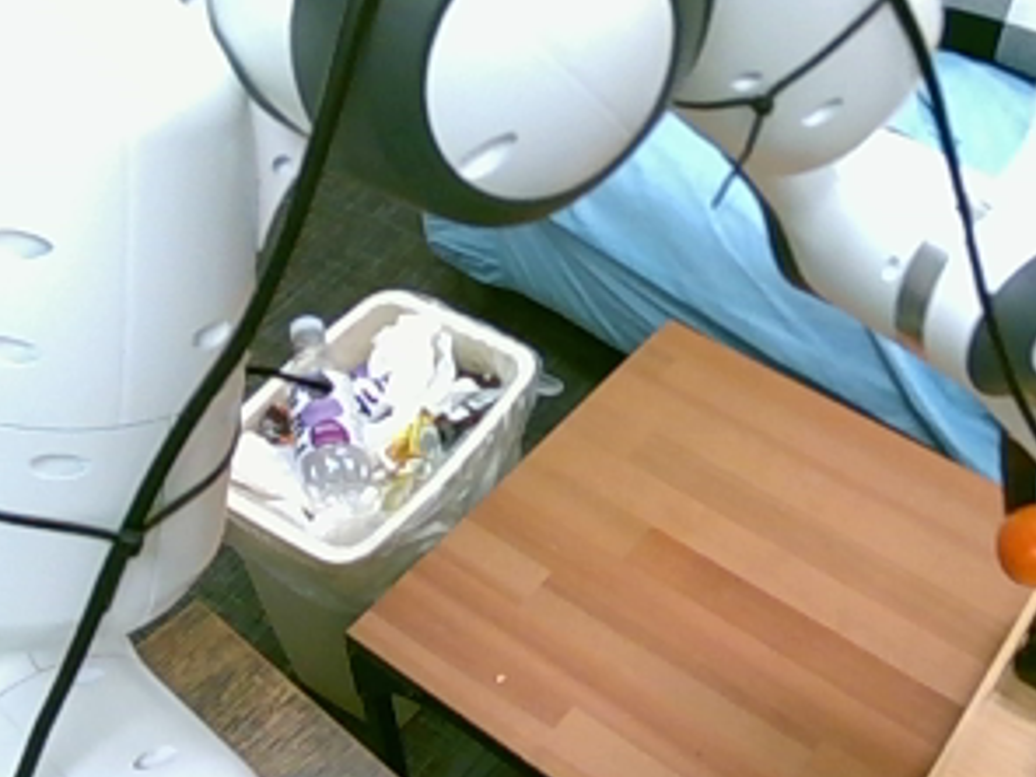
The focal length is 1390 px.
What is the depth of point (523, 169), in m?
0.36
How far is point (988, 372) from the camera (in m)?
0.66
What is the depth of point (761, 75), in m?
0.47
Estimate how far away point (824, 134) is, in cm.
49.6
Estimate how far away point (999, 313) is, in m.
0.64
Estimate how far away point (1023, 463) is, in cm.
87.4
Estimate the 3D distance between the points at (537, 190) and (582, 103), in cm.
3.0
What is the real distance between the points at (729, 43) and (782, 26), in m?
0.02
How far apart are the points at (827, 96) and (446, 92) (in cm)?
18.7
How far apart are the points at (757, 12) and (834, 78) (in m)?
0.04
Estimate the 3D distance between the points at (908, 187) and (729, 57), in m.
0.25
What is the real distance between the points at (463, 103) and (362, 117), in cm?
2.9
